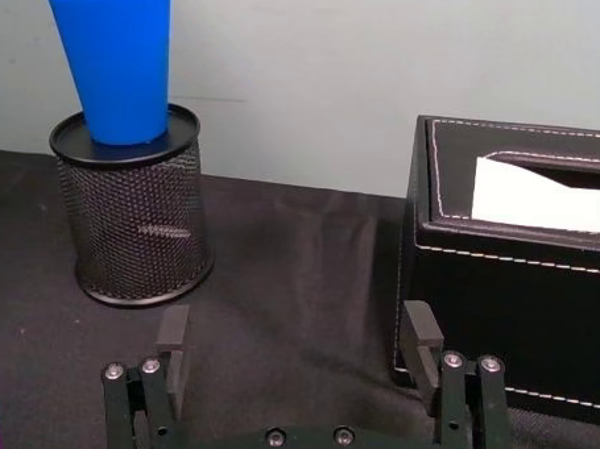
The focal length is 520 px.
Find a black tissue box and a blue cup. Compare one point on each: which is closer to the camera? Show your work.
Black tissue box: at (576, 308), depth ≈ 20.9 cm
Blue cup: at (114, 20), depth ≈ 24.6 cm
Comparison: 20.9 < 24.6
Closer: black tissue box
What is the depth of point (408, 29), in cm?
65.1
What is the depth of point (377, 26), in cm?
65.7
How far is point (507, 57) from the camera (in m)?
0.638
